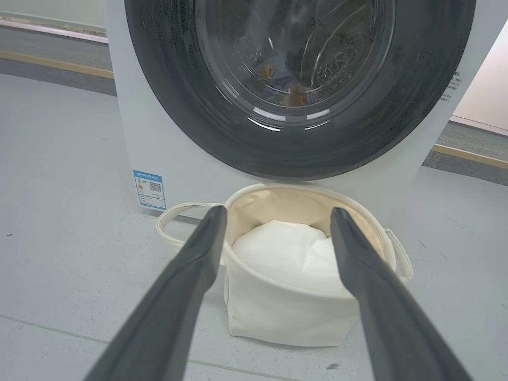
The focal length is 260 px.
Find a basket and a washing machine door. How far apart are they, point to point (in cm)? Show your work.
Basket: pixel (277, 319), depth ≈ 41.7 cm
Washing machine door: pixel (171, 106), depth ≈ 45.6 cm
Offset across the image ≈ 40.0 cm
Depth offset = 45.6 - 41.7 = 3.9 cm
Straight-line distance = sqrt(offset across the image^2 + depth offset^2) = sqrt(40.0^2 + 3.9^2) = 40.2 cm
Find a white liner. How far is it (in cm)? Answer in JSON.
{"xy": [288, 250], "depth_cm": 55.8}
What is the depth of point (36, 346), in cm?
43.5
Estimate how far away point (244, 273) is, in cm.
37.7
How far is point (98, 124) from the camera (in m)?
1.03
